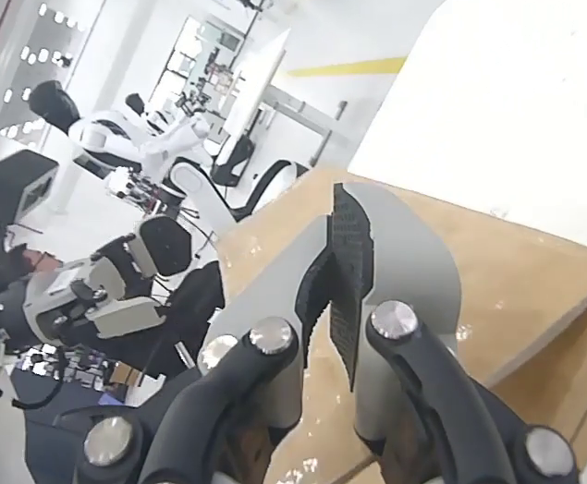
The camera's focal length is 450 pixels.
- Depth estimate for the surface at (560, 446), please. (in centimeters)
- I'd estimate 6.6 cm.
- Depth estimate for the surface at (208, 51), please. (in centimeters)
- I'd estimate 615.0 cm.
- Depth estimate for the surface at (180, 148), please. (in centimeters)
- I'd estimate 214.2 cm.
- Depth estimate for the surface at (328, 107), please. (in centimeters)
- I'd estimate 310.9 cm.
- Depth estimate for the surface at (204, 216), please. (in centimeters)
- I'd estimate 216.4 cm.
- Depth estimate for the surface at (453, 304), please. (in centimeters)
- I'd estimate 9.5 cm.
